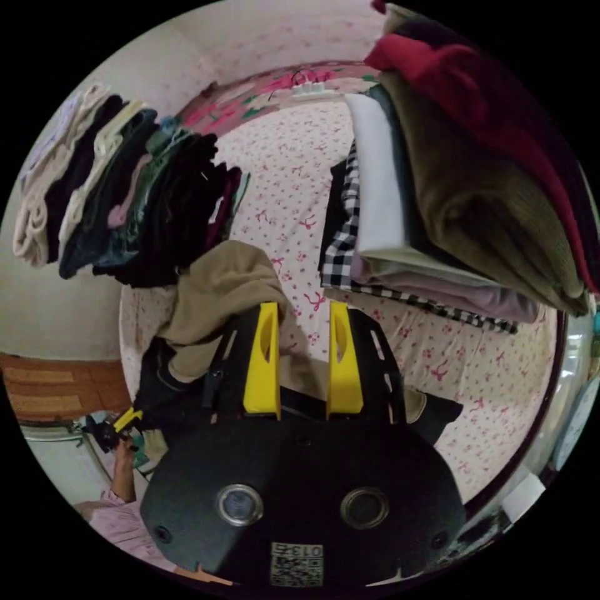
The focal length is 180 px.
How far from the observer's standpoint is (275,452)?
4.1 cm

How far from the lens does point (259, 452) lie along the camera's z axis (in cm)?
4.0

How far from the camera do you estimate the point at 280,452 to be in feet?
0.133

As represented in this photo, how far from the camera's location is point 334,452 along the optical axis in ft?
0.133

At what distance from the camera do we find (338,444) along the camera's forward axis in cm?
4.3

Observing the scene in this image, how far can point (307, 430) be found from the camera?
0.047 m

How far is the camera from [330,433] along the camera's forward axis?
0.046 meters

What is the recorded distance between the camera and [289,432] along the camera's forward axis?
0.152ft
